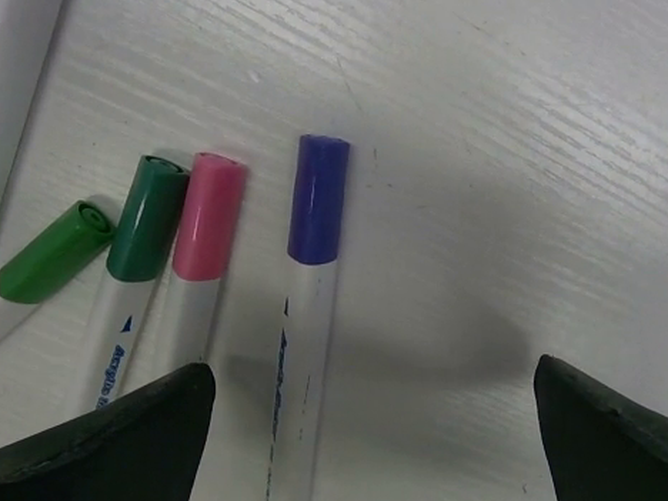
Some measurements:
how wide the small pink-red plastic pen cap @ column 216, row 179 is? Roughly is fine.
13 millimetres
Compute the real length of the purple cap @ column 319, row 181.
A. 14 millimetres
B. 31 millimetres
B.
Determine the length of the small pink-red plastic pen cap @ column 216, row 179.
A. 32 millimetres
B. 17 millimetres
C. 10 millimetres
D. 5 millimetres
A.
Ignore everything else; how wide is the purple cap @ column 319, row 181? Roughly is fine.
12 millimetres
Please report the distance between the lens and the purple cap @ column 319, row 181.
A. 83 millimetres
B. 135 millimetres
B.
